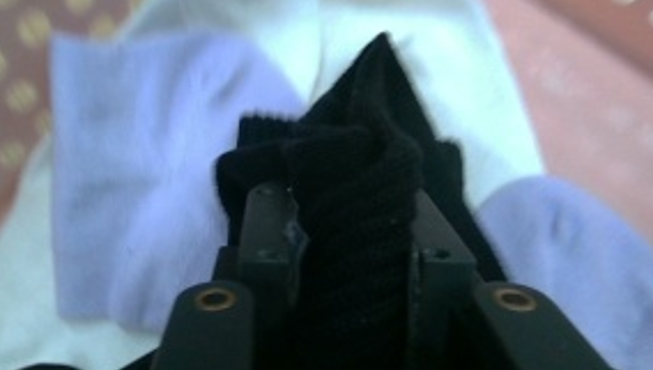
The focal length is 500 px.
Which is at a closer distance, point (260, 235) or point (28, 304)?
point (260, 235)

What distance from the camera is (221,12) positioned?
16.8 centimetres

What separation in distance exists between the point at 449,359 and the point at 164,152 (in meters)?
0.106

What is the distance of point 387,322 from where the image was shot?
0.258 feet

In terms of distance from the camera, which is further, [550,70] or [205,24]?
[550,70]

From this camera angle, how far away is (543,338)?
63 mm

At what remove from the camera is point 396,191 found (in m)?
0.086

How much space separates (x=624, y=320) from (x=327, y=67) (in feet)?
0.398

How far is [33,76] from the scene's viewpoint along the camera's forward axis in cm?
13.6

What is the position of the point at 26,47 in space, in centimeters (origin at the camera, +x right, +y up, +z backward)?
(-8.1, 3.7, -12.8)

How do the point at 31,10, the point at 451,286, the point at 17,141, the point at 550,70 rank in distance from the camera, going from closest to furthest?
the point at 451,286 < the point at 31,10 < the point at 17,141 < the point at 550,70

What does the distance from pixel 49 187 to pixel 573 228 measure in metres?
0.166

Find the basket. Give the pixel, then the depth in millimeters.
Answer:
(608, 42), 189 millimeters

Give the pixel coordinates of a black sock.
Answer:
(355,162)

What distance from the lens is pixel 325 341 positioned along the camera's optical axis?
7.8 centimetres

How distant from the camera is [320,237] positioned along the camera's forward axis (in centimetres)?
8.4

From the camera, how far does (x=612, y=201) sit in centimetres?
17.1

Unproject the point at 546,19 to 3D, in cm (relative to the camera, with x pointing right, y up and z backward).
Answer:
(8.2, 6.2, -19.4)

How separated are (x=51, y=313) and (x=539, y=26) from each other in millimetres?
196
